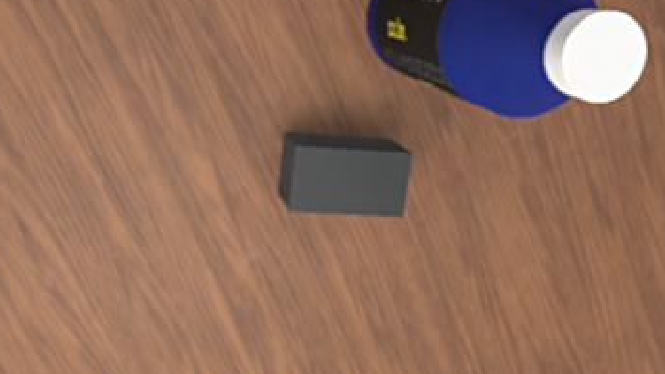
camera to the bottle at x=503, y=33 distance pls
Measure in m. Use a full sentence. The bottle at x=503, y=33 is at a depth of 0.326 m.
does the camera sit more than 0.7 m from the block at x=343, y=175 No.
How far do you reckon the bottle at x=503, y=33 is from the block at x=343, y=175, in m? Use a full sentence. The straight-line distance between the bottle at x=503, y=33 and the block at x=343, y=175 is 0.147 m.
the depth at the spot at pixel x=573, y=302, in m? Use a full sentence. Measured from the camera, the spot at pixel x=573, y=302 is 0.547 m away.
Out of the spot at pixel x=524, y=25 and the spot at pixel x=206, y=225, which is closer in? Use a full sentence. Comparing the spot at pixel x=524, y=25 with the spot at pixel x=206, y=225, the nearer to the camera is the spot at pixel x=524, y=25.
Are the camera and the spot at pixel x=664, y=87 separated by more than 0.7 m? No.
